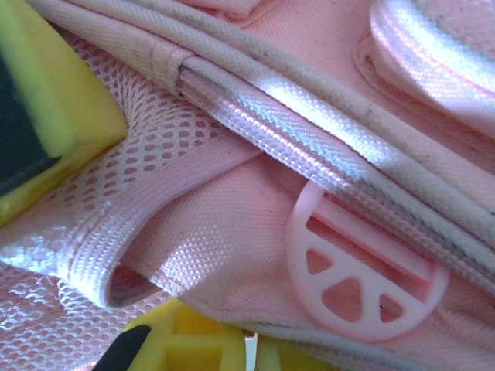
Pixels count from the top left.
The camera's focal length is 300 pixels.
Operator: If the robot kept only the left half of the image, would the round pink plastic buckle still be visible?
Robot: no
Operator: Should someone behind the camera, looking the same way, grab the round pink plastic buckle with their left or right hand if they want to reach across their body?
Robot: left
